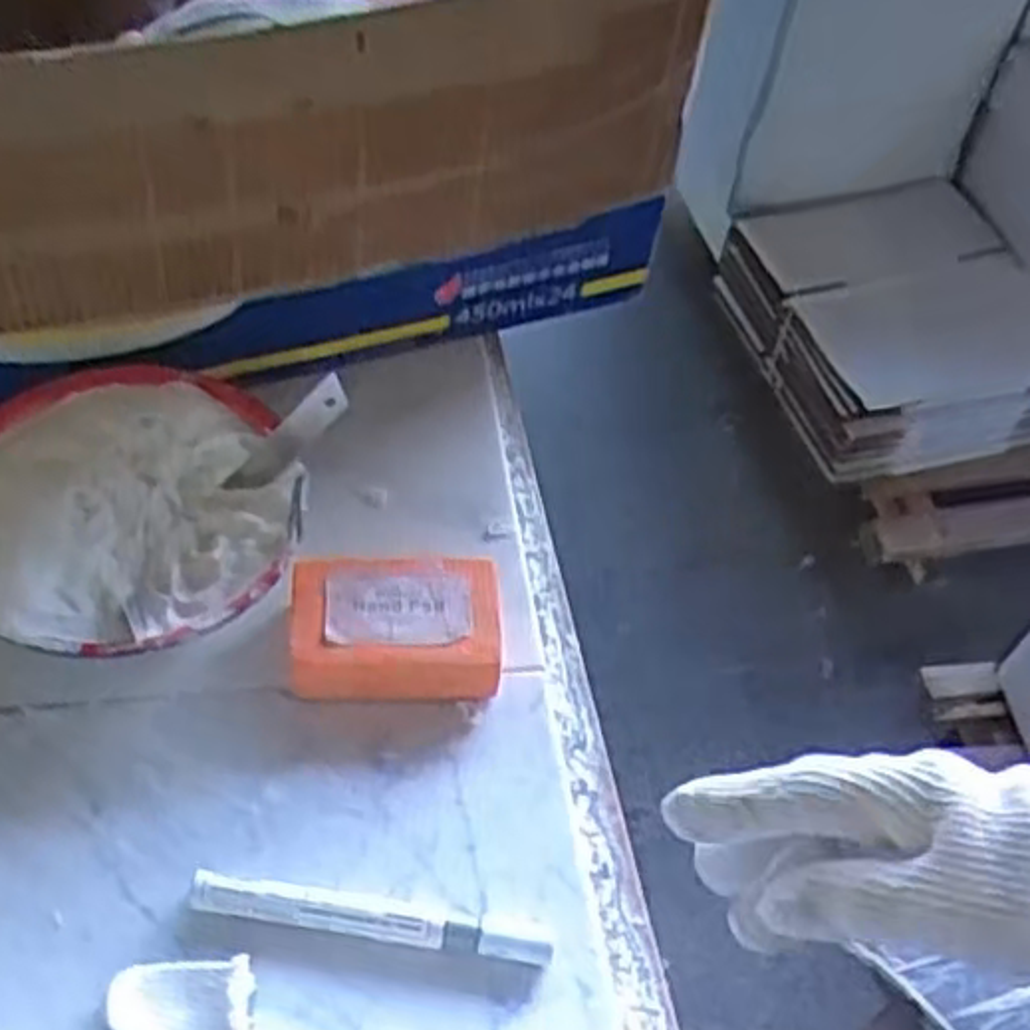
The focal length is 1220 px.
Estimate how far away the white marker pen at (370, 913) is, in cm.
48.3
